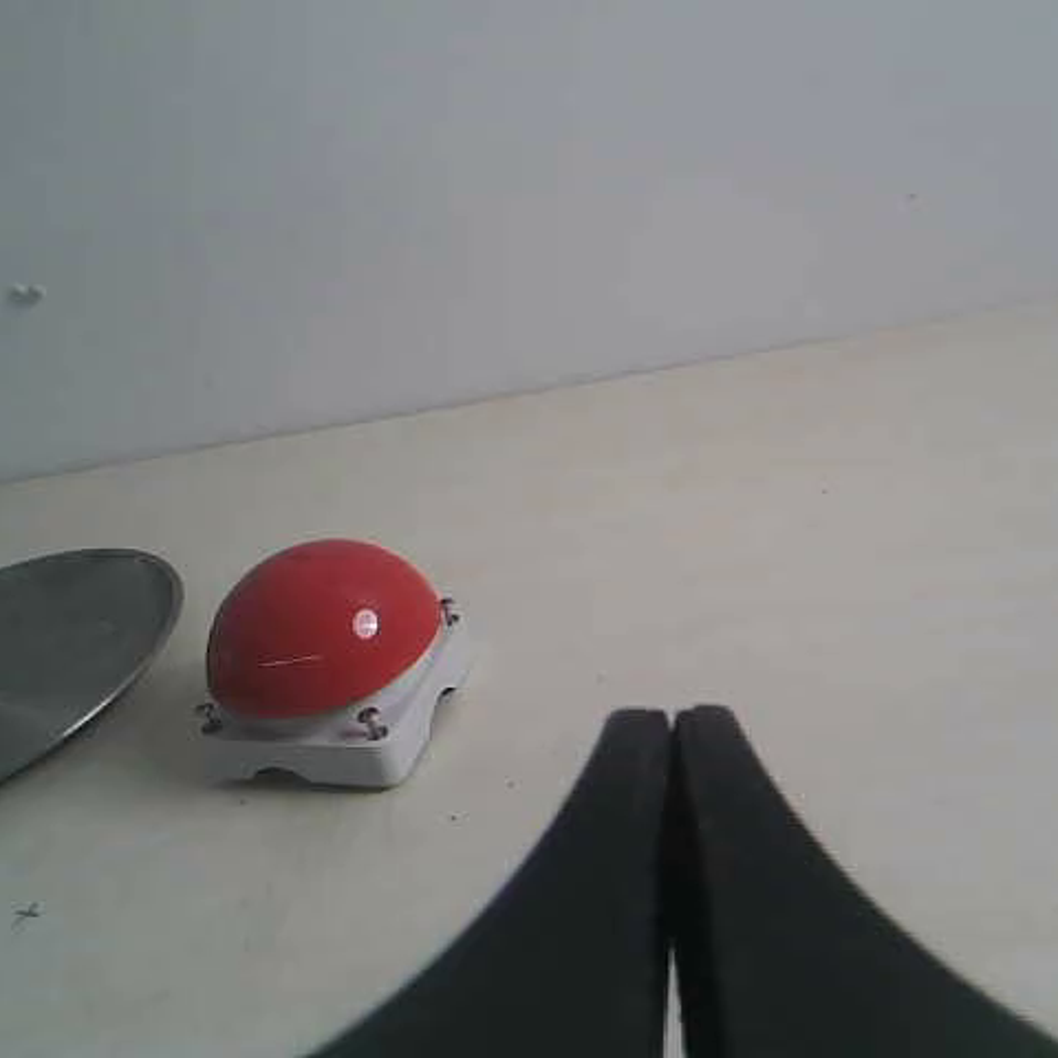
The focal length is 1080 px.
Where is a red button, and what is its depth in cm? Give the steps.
Position in the image: (327, 653)
Endpoints: (205, 652), (465, 672)
Apparent size = sqrt((465 - 205)^2 + (672 - 652)^2) = 261 px
Real size ≈ 10.0 cm
Distance from the camera = focal length * real size / apparent size = 1080 * 10.0 / 261 = 41.4 cm
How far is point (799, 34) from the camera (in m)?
0.606
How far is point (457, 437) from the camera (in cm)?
68.9
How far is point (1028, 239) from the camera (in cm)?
66.9
